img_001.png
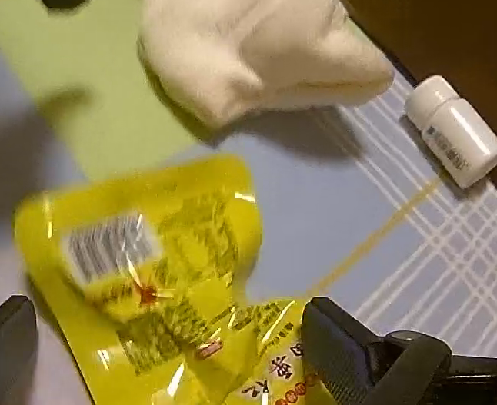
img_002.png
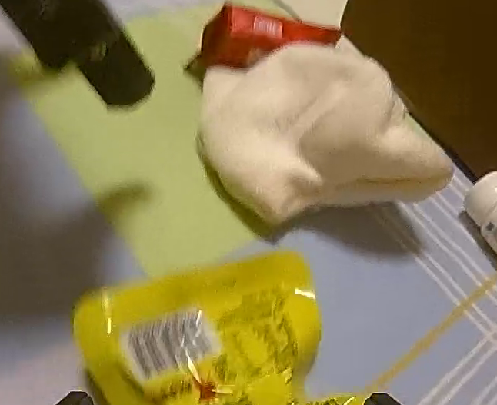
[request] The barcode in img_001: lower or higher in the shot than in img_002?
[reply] higher
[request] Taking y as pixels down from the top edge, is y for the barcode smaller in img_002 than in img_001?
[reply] no
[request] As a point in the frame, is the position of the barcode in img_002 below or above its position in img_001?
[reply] below
